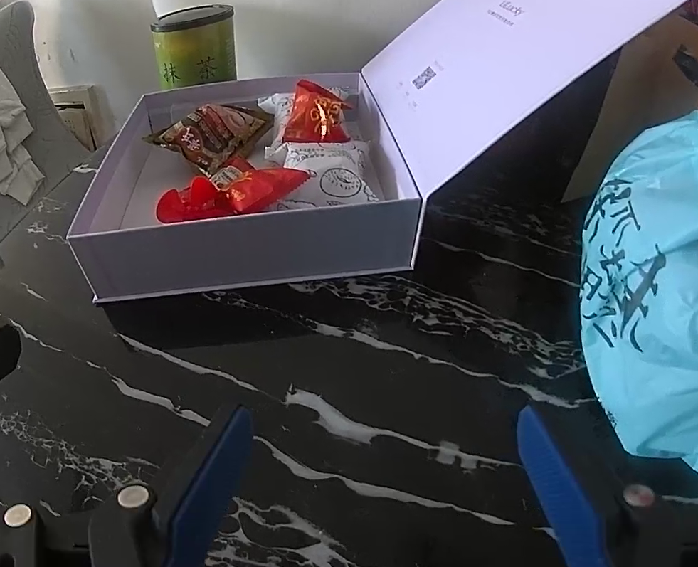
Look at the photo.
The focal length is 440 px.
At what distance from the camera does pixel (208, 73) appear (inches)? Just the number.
15.0
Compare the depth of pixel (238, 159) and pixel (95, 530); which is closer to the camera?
pixel (95, 530)
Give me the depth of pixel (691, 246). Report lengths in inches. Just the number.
5.6
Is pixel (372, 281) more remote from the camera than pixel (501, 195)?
Nope
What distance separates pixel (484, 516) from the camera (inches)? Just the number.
7.2
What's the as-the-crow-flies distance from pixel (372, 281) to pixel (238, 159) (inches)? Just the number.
6.5
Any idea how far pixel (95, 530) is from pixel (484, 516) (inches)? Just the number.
7.0
